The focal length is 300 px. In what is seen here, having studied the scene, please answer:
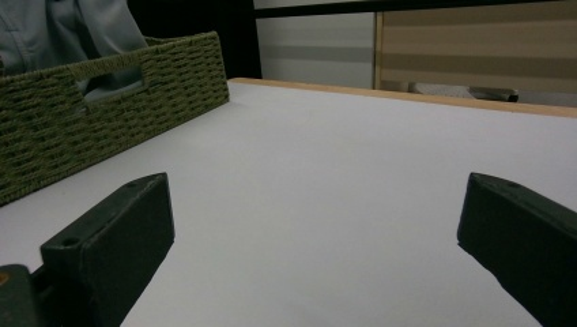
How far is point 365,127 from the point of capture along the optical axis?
0.383 m

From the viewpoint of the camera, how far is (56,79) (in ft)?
1.075

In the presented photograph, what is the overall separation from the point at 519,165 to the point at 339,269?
8.21 inches

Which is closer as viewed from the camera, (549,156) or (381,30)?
(549,156)

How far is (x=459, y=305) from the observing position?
0.551 ft

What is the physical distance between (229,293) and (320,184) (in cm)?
13.3

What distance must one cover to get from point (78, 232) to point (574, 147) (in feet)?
1.305

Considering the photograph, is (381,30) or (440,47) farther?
(381,30)

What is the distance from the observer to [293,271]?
202 mm

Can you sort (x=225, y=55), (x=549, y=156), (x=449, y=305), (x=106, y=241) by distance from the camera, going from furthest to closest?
(x=225, y=55) → (x=549, y=156) → (x=449, y=305) → (x=106, y=241)

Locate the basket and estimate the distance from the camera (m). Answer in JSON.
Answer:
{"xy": [82, 128], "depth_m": 0.357}

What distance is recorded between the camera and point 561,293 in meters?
0.065

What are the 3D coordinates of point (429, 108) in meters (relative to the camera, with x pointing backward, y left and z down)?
(-0.413, -0.198, -0.077)

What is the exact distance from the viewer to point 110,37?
15.32 inches

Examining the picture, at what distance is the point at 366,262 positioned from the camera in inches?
7.94

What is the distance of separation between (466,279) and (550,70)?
1297 millimetres

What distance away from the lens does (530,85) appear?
3.717ft

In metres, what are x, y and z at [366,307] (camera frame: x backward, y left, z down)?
(-0.174, -0.046, 0.085)
